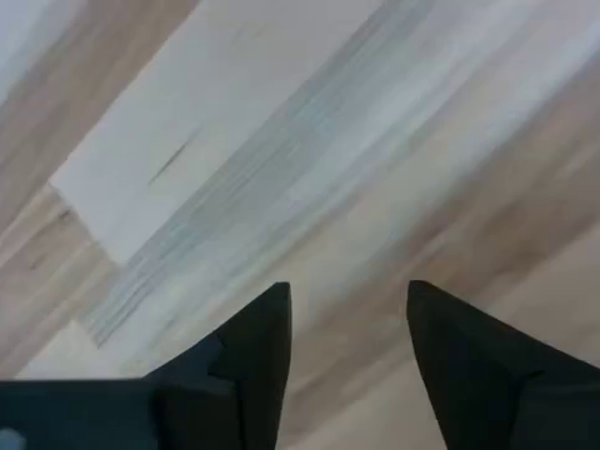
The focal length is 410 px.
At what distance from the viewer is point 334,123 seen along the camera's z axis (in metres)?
0.12

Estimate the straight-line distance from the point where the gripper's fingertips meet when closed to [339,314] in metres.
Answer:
0.02

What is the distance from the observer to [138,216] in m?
0.14

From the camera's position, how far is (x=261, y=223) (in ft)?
0.44

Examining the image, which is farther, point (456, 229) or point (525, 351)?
point (456, 229)

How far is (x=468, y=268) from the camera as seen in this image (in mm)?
119

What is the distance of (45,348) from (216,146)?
0.351ft

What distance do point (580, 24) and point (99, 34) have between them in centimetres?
15.0

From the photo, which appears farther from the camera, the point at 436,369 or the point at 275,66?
the point at 275,66

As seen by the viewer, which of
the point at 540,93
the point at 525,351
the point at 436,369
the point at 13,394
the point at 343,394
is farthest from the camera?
the point at 343,394

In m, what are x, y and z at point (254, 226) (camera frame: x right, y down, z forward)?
(-0.015, 0.001, 0.134)

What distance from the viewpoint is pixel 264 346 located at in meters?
0.07

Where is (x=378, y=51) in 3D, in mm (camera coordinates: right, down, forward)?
(23, -51, 120)

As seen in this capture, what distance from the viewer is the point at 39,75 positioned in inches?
5.92

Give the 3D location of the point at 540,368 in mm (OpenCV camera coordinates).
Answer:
(36, 22, 59)

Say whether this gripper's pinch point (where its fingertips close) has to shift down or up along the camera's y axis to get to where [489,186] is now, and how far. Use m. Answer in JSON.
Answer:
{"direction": "up", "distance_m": 0.031}

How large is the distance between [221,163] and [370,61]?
0.186 feet

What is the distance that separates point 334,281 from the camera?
0.13 metres

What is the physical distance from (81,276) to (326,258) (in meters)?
0.09

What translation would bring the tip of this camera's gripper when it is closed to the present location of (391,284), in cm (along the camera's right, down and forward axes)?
(1.5, -0.2, 1.6)

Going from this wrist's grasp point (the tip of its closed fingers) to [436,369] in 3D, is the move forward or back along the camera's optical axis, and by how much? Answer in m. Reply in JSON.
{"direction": "back", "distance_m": 0.023}

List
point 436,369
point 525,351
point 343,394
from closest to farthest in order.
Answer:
point 525,351
point 436,369
point 343,394

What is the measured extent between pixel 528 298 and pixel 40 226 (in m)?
0.17

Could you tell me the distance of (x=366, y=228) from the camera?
125 millimetres

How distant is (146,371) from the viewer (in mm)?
150

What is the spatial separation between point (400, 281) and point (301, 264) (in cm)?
3.2
